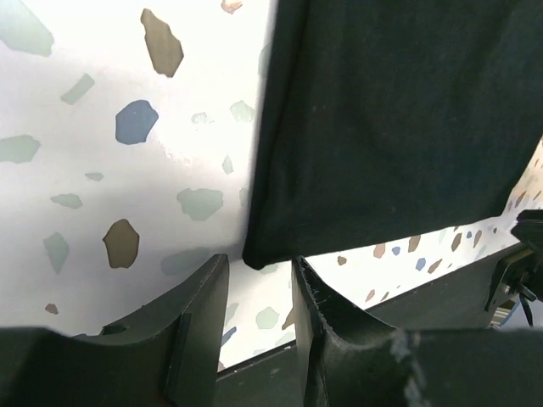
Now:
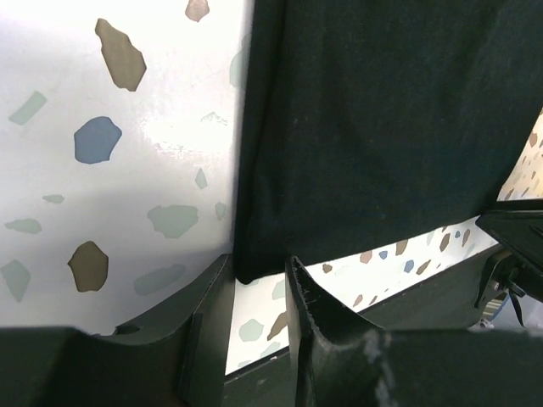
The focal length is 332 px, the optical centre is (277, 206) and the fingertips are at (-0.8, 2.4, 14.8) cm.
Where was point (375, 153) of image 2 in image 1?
[388, 147]
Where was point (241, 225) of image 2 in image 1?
[255, 212]
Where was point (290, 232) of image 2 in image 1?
[303, 220]
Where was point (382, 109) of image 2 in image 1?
[397, 104]
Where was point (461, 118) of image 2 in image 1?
[473, 117]
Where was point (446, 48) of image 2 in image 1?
[460, 47]
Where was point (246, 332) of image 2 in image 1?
[262, 320]
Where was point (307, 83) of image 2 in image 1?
[326, 72]
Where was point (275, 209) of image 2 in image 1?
[290, 196]
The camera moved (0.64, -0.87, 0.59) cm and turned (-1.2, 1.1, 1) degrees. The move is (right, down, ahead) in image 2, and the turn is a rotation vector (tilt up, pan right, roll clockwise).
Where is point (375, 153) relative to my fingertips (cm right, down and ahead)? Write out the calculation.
Match in image 1: (388, 147)
Lens distortion: small
Without the rotation = (388, 147) rotated by (1.2, -1.1, -1) degrees = (380, 138)
Disparity in y = 138 - 153 = -15 px
Pixels from centre = 138 - 206 = -68 px
Depth = (focal length · move down - pixels from centre · move ahead) / disparity = (332 · (-0.87) - (-68) · 0.59) / (-15) = (-288.84 - (-40.12)) / (-15) = -248.72 / (-15) = 16.6 cm
Right of the camera = (x - centre x) · depth / focal length = (375 - 277) · 16.6 / 332 = 4.9 cm
Down from the camera = (y - centre y) · depth / focal length = (153 - 206) · 16.6 / 332 = -2.7 cm
Offset = (right, down, depth) - fingertips = (4.9, -2.7, 16.6) - (-0.8, 2.4, 14.8) = (5.7, -5.1, 1.8) cm
Between the fingers? no
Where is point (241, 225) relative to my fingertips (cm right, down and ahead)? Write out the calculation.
Match in image 1: (255, 212)
Lens distortion: small
Without the rotation = (255, 212) rotated by (1.2, -1.1, -1) degrees = (249, 205)
Disparity in y = 205 - 225 = -20 px
Pixels from centre = 205 - 206 = -1 px
Depth = (focal length · move down - pixels from centre · move ahead) / disparity = (332 · (-0.87) - (-1) · 0.59) / (-20) = (-288.84 - (-0.59)) / (-20) = -288.25 / (-20) = 14.4 cm
Right of the camera = (x - centre x) · depth / focal length = (241 - 277) · 14.4 / 332 = -1.6 cm
Down from the camera = (y - centre y) · depth / focal length = (225 - 206) · 14.4 / 332 = 0.8 cm
Offset = (right, down, depth) - fingertips = (-1.6, 0.8, 14.4) - (-0.8, 2.4, 14.8) = (-0.8, -1.6, -0.4) cm
Between the fingers? maybe
